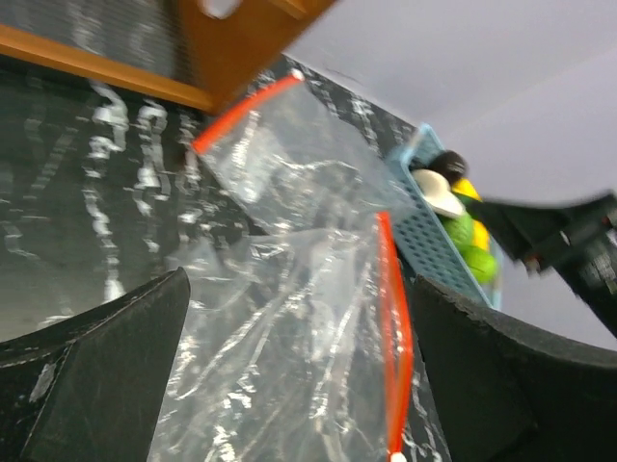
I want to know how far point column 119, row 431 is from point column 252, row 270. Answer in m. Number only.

0.278

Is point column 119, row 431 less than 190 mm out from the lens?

yep

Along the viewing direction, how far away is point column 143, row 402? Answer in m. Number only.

0.109

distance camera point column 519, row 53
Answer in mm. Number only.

700

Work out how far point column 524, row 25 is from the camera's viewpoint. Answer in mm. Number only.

633

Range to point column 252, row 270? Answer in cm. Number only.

37.3

